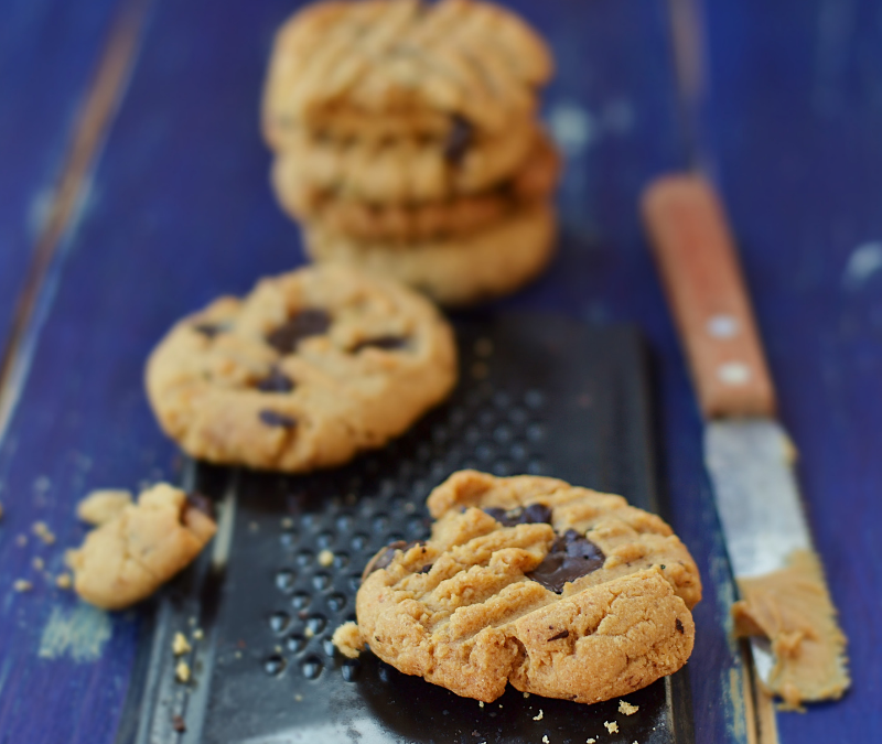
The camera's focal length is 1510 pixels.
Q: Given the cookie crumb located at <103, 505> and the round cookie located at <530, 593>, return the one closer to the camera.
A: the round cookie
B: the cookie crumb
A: A
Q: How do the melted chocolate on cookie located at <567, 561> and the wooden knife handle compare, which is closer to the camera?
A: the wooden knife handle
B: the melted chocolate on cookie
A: B
